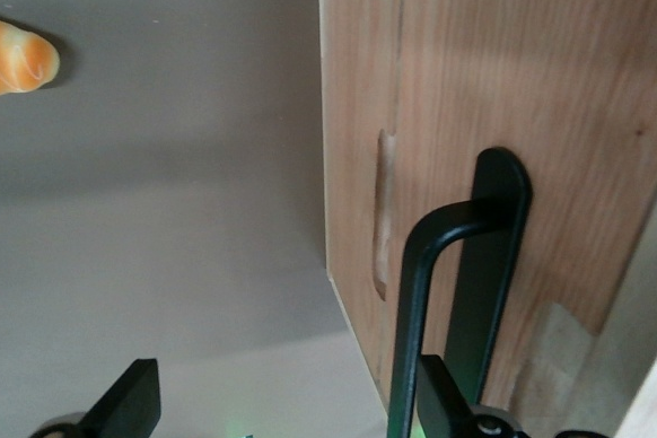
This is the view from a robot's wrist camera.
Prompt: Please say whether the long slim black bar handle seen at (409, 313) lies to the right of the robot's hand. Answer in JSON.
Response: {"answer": true}

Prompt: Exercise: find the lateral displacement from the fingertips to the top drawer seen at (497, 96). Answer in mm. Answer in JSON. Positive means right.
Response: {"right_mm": 73}

